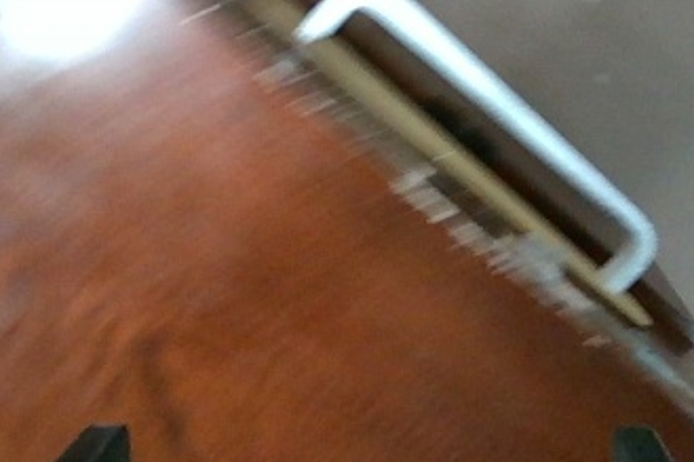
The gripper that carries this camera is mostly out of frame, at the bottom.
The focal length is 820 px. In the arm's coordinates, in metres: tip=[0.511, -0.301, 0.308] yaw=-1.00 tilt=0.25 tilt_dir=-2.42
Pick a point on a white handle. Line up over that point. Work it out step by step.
White handle: at (391, 7)
Where the gripper would land: (378, 227)
Gap right in the image: about 0.007 m
Gap up in the image: about 0.056 m
Image right, in the arm's axes = (cos(yaw), sin(yaw)) = (cos(-1.00), sin(-1.00)) = (0.540, -0.841)
Image up, in the arm's axes = (-sin(yaw), cos(yaw)) = (0.841, 0.540)
Move = gap right * image right + gap up * image up = 0.007 * (0.540, -0.841) + 0.056 * (0.841, 0.540) = (0.051, 0.024) m
New position = tip + move = (0.511, -0.301) + (0.051, 0.024) = (0.562, -0.277) m
Length of the move = sqrt(0.051^2 + 0.024^2) = 0.056 m
Already lined up (within 0.02 m)? 0.056 >= 0.02, so no
